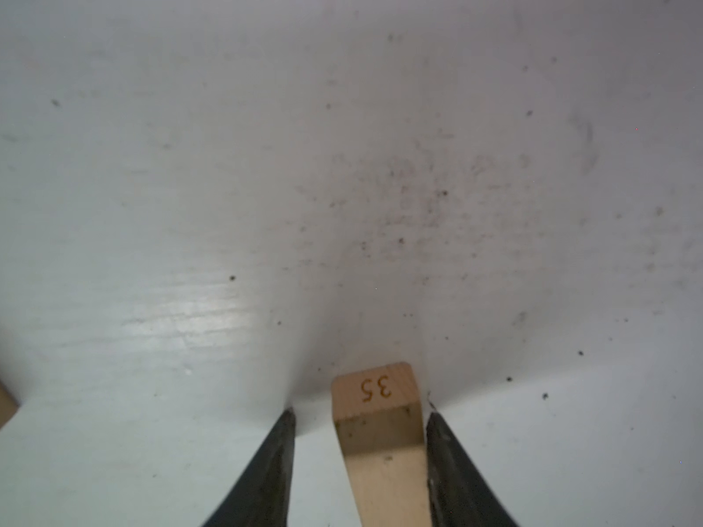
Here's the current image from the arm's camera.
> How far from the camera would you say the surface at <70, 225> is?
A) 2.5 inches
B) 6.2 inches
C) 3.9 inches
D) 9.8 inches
A
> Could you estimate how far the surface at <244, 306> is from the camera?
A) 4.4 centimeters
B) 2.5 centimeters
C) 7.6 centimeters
C
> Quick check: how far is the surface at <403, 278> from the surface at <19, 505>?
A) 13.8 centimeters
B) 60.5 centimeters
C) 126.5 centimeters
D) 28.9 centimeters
A
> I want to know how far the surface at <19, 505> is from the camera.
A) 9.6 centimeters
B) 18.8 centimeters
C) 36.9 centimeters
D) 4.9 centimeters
A
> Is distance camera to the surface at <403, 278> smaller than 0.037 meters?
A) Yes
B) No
B
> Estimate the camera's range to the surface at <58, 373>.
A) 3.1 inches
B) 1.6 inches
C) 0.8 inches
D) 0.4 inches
A
